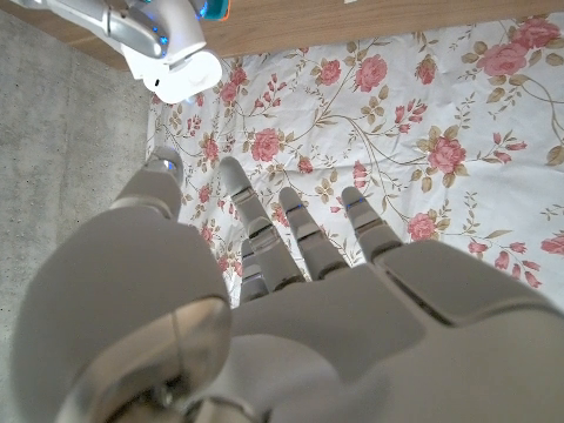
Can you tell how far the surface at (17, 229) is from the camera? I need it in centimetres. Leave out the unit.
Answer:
66.3
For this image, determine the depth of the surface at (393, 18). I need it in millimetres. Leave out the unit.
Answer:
503
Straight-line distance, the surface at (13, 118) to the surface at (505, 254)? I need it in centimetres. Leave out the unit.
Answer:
113.7
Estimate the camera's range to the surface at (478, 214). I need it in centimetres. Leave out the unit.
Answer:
49.2
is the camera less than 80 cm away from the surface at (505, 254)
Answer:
Yes.
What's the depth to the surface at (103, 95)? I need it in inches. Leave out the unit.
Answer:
33.0
